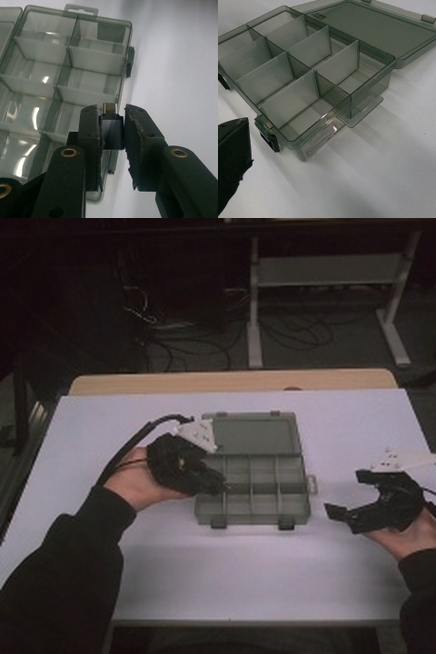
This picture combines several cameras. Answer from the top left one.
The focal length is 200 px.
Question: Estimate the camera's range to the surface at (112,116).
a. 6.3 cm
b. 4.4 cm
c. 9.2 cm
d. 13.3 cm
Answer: c. 9.2 cm

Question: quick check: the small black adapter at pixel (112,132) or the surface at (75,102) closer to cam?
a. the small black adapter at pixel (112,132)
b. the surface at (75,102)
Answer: a. the small black adapter at pixel (112,132)

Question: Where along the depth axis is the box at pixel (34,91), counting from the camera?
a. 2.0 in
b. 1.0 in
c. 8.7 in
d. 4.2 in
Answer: c. 8.7 in

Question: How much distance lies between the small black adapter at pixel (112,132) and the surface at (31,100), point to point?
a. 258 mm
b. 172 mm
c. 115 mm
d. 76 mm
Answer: b. 172 mm

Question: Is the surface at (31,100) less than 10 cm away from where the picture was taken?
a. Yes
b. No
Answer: b. No

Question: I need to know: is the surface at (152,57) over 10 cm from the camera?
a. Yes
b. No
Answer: a. Yes

